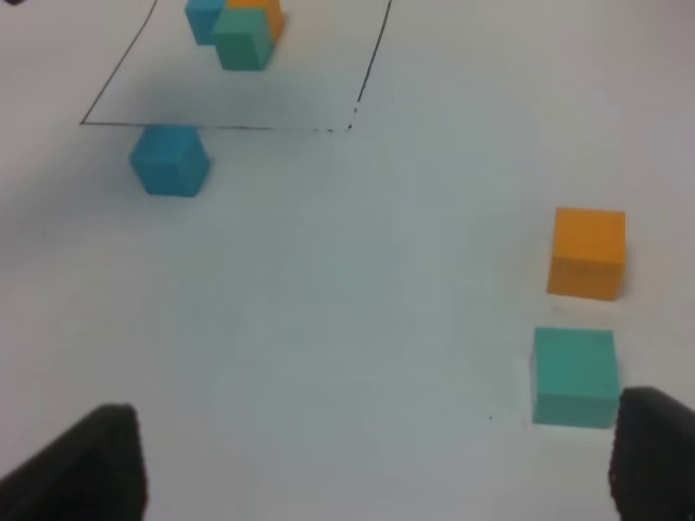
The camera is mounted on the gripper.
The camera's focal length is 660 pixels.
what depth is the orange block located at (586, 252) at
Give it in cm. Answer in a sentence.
Seen from the camera, the orange block located at (586, 252) lies at a depth of 38.9 cm.
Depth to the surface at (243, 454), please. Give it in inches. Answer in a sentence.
From the viewpoint of this photo, the surface at (243, 454) is 14.7 in away.
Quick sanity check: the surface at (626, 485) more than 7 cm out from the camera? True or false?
True.
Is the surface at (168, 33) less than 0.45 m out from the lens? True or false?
False.
